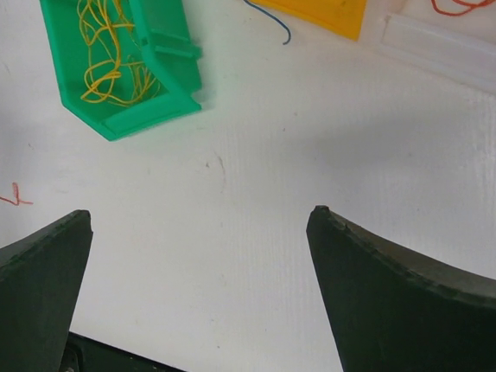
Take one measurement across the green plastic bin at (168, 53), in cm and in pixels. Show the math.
True size ≈ 13.2 cm
Opposite edges: (52, 54), (187, 24)
Apparent size = √((187 - 52)² + (54 - 24)²) = 138 px
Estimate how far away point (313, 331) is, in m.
0.327
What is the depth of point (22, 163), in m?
0.545
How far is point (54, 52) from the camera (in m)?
0.357
